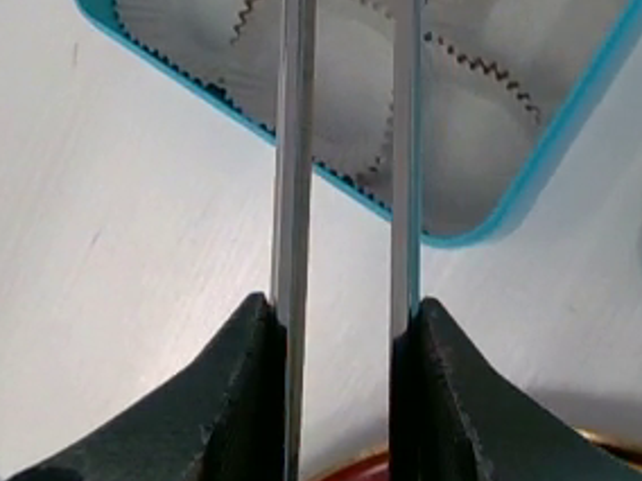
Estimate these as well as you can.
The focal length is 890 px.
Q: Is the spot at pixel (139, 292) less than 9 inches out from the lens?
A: No
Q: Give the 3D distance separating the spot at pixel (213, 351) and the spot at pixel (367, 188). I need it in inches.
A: Around 8.7 inches
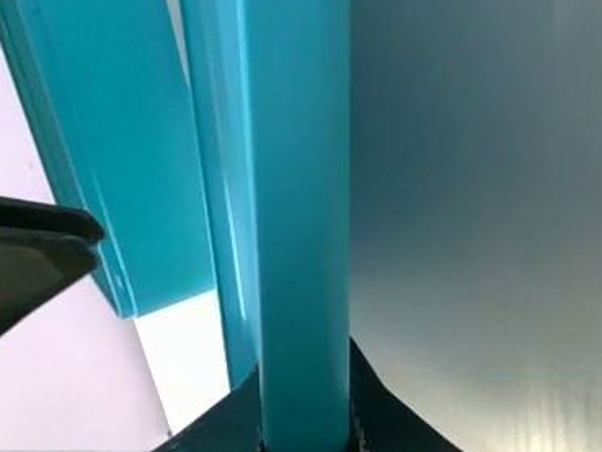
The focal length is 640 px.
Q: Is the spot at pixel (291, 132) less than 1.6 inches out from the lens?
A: No
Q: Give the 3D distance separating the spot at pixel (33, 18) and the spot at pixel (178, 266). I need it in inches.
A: Around 4.9 inches
